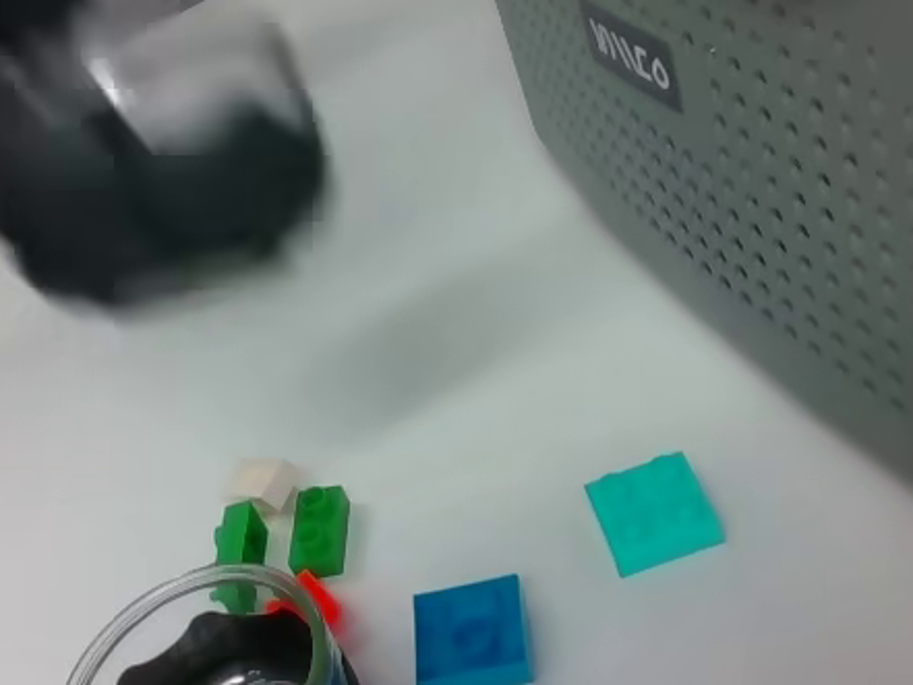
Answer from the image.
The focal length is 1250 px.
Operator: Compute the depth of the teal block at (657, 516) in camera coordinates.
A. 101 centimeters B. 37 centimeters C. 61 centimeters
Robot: B
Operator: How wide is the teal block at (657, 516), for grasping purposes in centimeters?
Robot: 3 centimeters
